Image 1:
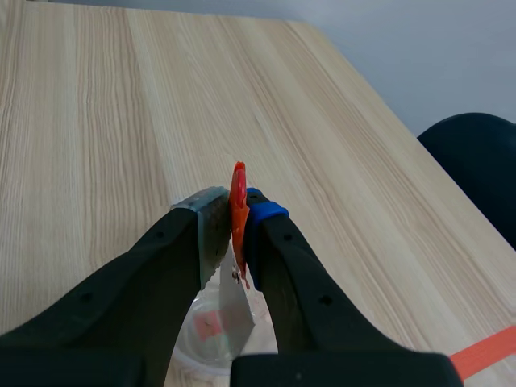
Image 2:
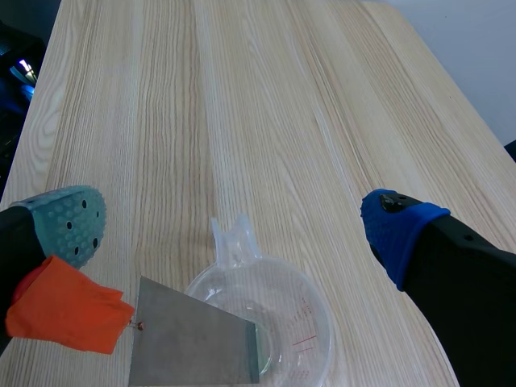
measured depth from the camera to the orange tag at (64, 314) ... 3 inches.
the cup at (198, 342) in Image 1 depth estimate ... 10 inches.
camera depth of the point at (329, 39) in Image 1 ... 26 inches.
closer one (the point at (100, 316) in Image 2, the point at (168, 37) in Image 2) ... The point at (100, 316) in Image 2.
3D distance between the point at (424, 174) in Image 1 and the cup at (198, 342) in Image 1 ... 15 inches.
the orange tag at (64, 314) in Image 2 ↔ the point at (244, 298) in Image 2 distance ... 8 inches.
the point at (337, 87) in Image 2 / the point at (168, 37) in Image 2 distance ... 10 inches.
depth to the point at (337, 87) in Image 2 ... 18 inches.
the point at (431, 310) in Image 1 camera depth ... 12 inches.
